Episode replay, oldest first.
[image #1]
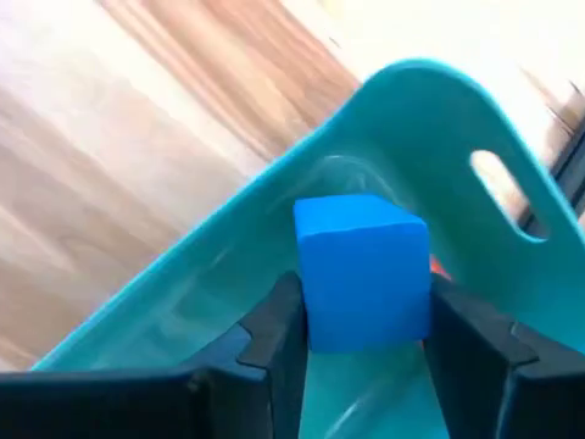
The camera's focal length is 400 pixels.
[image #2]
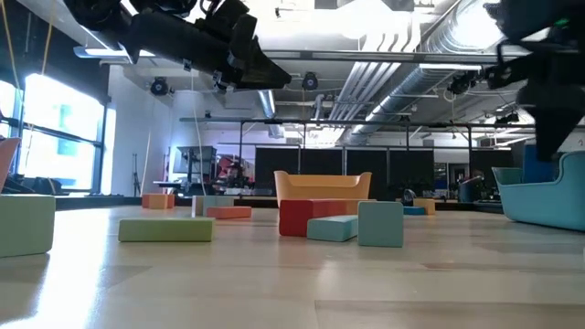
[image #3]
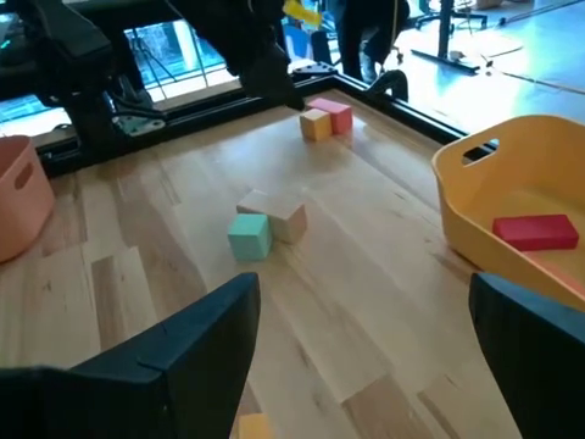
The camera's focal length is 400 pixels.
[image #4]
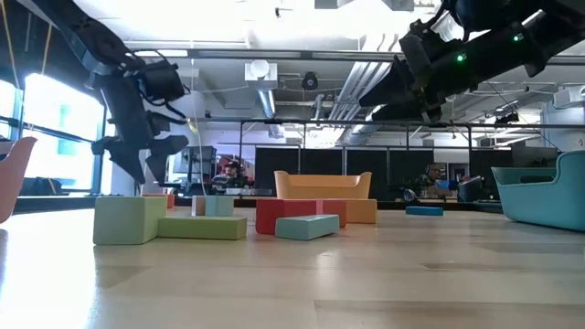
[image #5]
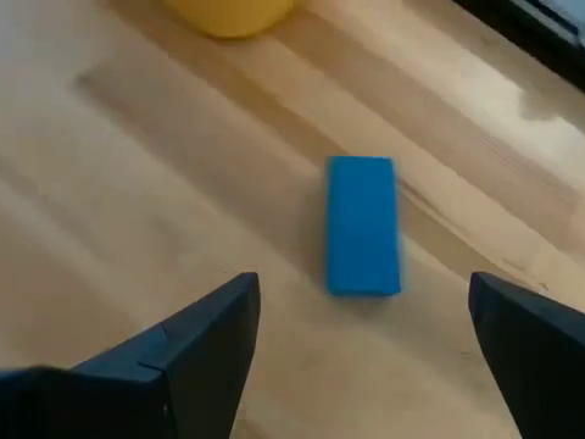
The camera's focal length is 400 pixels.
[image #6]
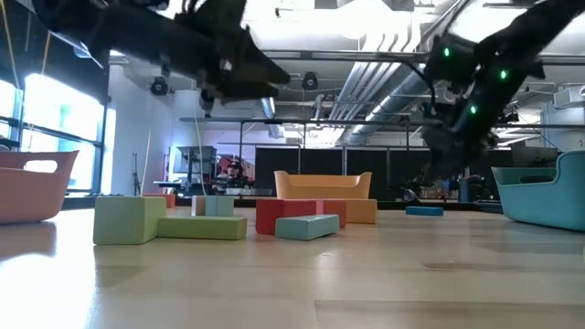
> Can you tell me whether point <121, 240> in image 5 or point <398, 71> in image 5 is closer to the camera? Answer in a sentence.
Point <121, 240> in image 5 is the nearer one.
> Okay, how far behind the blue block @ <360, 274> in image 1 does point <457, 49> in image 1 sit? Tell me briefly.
12.5 centimeters.
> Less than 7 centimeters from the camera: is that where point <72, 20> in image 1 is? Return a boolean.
False
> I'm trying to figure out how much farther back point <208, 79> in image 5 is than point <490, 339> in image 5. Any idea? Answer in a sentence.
I'd say 11.0 centimeters.
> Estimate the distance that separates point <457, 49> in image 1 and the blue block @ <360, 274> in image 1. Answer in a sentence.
They're about 18.3 centimeters apart.
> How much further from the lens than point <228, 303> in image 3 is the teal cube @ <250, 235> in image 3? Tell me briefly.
About 26.0 centimeters further away.
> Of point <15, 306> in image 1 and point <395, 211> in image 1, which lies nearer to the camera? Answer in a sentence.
It looks like point <395, 211> in image 1 is nearer.
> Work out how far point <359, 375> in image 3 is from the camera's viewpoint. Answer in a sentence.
It's roughly 25.9 centimeters from the lens.
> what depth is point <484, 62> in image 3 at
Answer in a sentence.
Its depth is about 286.2 centimeters.
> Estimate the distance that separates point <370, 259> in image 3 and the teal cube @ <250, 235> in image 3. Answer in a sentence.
It comes to 10.7 centimeters.
